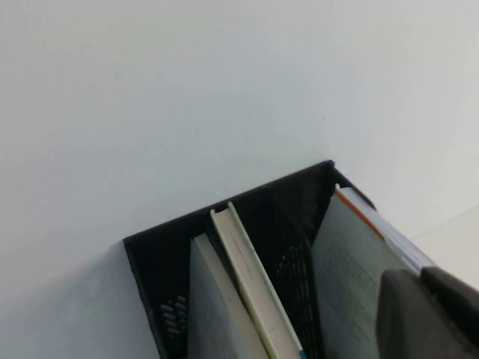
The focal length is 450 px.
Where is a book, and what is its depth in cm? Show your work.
Position in the image: (263, 304)
Opposite edges: (239, 293), (269, 279)
Size in pixels = sqrt((269 - 239)**2 + (293 - 279)**2) = 33 px
True size ~ 2.9 cm
Distance from the camera = focal length * true size / size in pixels = 450 * 2.9 / 33 = 39.5 cm
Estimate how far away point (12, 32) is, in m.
0.295
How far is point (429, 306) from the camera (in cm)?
9.0
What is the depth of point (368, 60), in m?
0.436
